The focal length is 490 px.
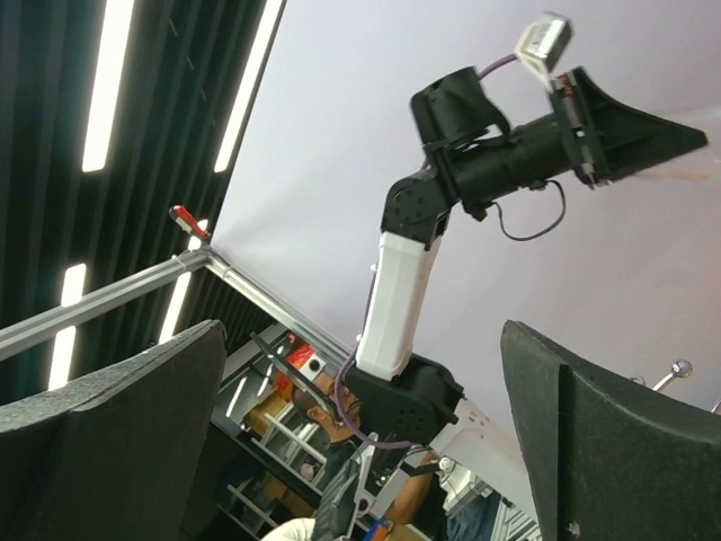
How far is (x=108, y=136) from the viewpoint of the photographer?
2.152m

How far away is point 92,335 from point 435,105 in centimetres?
315.3

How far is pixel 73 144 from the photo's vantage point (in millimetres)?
2088

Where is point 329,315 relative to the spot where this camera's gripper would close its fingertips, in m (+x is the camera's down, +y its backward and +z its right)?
(0.074, -0.869, -0.064)

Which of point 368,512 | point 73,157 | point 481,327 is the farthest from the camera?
point 73,157

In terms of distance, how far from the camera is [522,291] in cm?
81.8

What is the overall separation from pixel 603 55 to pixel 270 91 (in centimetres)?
55.7

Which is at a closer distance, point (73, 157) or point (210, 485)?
point (73, 157)

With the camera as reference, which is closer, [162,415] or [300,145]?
[162,415]

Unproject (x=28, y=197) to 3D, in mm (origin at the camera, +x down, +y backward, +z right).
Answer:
(-304, -2063, -1382)

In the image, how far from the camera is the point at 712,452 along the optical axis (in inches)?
2.11

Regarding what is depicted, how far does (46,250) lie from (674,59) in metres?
2.537

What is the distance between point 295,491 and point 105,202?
2909mm

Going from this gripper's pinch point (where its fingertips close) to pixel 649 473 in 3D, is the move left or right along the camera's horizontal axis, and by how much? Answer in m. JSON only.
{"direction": "right", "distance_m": 0.040}

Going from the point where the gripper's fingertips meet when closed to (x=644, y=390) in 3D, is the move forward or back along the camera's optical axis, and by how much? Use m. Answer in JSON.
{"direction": "back", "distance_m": 0.060}

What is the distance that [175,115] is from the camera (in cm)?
246.5

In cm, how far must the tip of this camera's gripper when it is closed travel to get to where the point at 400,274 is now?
37.1

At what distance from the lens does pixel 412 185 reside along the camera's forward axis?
480mm

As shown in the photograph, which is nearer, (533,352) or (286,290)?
(533,352)

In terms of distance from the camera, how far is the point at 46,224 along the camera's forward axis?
2.230 meters

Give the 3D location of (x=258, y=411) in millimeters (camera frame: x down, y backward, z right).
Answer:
(1269, -4399, -911)

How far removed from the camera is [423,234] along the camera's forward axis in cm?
49.4

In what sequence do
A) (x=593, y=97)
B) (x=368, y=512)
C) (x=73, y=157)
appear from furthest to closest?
(x=73, y=157) → (x=368, y=512) → (x=593, y=97)

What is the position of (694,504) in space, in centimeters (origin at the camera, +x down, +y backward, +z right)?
(2.9, -5.7, 4.1)

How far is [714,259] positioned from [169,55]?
7.428 feet

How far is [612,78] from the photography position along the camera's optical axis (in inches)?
25.80

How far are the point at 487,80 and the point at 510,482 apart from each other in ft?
1.851
